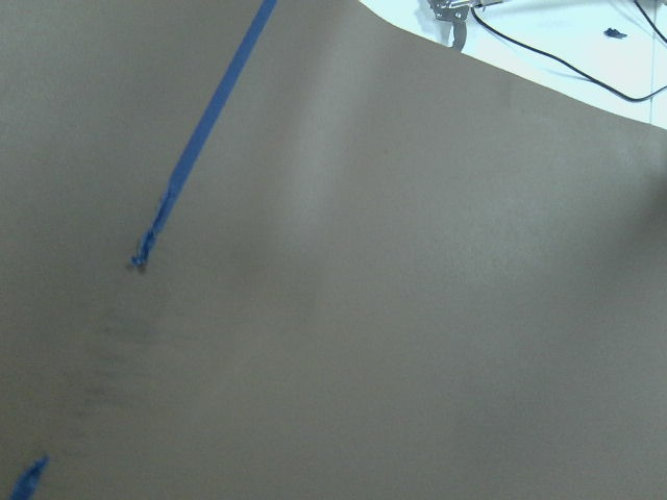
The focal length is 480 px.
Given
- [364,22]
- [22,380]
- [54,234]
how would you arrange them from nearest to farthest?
[22,380], [54,234], [364,22]

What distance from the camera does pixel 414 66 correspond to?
1.242ft

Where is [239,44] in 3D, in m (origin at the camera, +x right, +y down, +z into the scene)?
(-0.070, -0.153, 0.356)

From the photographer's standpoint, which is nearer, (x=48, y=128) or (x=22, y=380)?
(x=22, y=380)

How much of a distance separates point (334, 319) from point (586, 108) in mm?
278

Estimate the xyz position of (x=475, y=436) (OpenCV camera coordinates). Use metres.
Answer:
(0.083, 0.108, 0.284)

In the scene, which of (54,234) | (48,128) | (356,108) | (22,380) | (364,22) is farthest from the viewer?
(364,22)

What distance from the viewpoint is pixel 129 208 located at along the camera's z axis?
0.297 metres

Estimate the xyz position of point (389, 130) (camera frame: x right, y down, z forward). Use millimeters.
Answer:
(40, -89, 352)

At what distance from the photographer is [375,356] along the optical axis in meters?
0.291

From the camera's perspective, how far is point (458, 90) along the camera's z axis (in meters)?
0.378

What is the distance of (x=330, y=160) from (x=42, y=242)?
18.4 cm

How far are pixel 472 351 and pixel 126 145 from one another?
256 millimetres

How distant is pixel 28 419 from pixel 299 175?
0.679 ft

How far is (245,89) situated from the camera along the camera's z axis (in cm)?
34.3

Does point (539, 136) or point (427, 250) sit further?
point (539, 136)

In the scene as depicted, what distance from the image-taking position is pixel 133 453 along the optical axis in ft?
0.820

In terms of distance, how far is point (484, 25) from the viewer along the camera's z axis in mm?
560

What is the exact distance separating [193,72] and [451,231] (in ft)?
0.695

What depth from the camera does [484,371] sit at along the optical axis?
0.299 meters

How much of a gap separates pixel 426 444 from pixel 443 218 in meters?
0.147

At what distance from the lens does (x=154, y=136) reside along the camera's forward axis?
317mm

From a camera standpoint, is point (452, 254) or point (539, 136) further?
point (539, 136)
